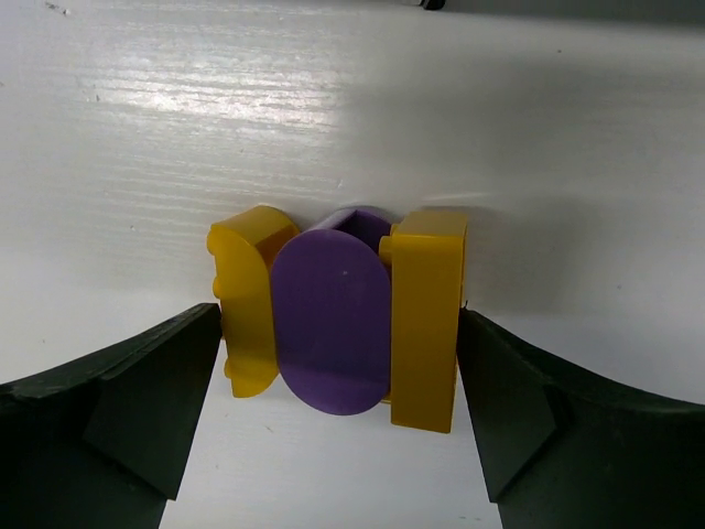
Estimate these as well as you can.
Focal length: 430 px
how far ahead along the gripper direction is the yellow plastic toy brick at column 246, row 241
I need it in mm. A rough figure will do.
About 8 millimetres
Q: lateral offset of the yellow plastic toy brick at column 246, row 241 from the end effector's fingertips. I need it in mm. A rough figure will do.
Left: 27 millimetres
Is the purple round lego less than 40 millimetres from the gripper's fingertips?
Yep
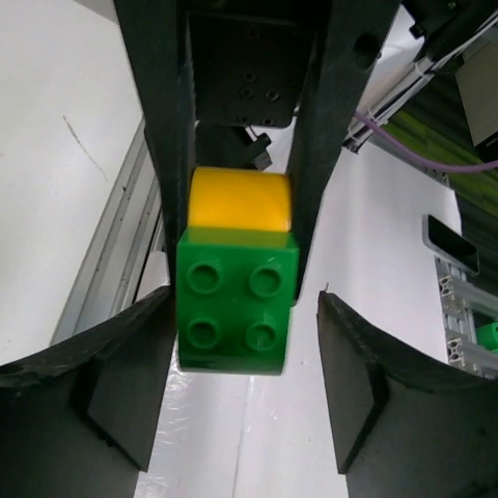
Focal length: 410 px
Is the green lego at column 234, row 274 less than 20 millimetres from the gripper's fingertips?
Nope
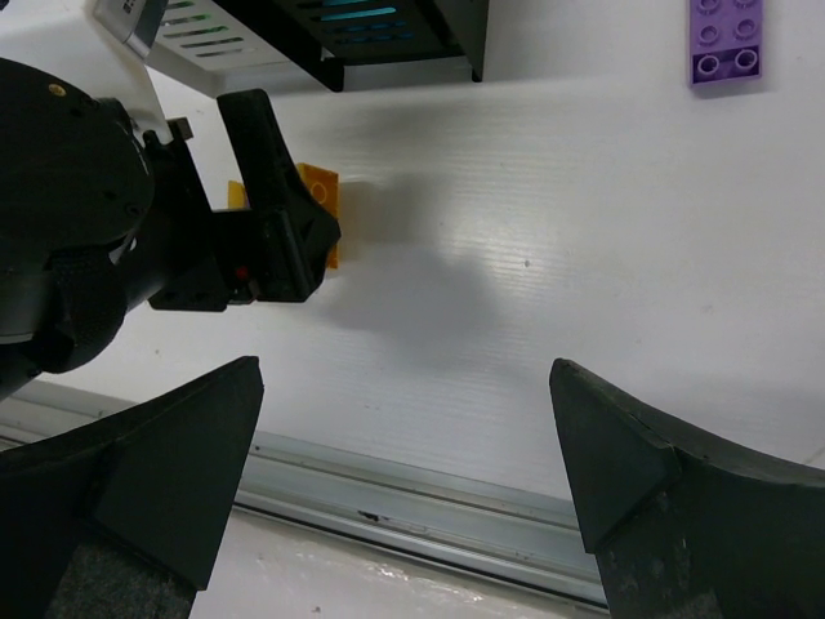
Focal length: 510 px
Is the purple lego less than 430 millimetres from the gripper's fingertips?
Yep
